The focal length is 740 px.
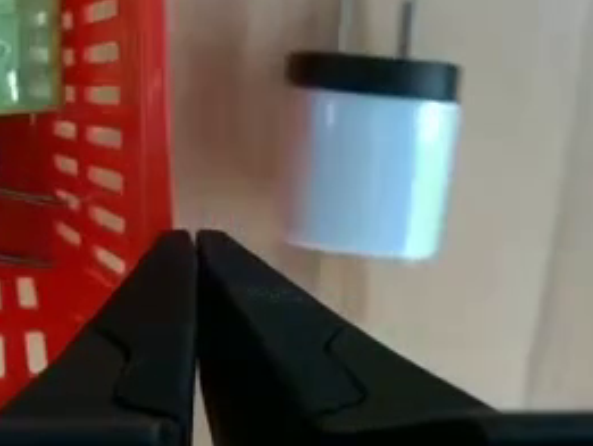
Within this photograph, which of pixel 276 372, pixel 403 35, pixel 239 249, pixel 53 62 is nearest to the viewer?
pixel 276 372

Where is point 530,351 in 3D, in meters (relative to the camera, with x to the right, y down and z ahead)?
(0.048, 0.027, 0.173)

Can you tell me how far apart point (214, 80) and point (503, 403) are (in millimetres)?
93

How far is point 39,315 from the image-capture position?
0.453 feet

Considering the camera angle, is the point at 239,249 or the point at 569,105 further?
the point at 569,105

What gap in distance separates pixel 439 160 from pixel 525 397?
6.5 centimetres

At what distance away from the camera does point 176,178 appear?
0.159 meters

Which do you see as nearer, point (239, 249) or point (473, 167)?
point (239, 249)

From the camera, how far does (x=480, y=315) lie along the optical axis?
0.171 m

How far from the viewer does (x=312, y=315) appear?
0.081 metres

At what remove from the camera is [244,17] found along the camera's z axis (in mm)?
154

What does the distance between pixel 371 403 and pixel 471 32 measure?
0.372 feet

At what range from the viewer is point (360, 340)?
0.075m

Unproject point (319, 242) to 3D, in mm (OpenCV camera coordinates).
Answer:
(3, 3, 136)

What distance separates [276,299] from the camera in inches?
3.30

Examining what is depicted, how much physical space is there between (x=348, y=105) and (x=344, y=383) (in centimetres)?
7.1

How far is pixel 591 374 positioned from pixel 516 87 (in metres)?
0.063

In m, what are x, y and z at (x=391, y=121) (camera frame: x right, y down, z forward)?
(0.016, -0.017, 0.131)

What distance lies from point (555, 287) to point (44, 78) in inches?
4.50

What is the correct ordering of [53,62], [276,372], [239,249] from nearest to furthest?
[276,372] → [239,249] → [53,62]

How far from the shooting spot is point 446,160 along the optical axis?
13.8 centimetres

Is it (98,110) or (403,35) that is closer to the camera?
(98,110)

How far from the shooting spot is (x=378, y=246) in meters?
0.136
